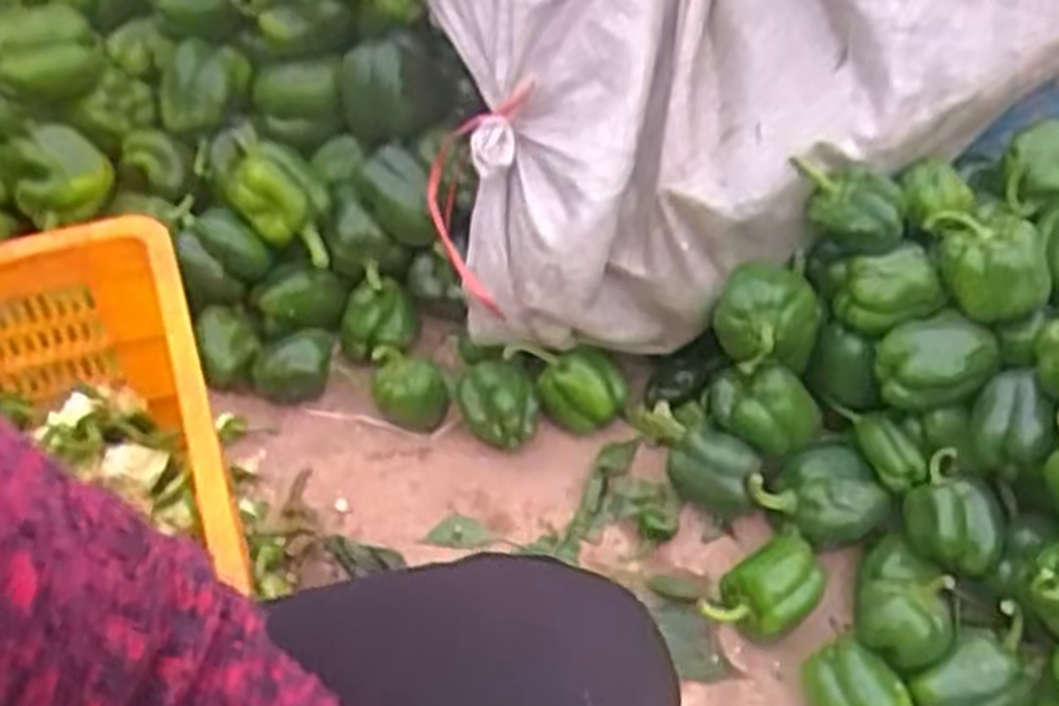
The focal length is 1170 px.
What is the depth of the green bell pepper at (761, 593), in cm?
93.9
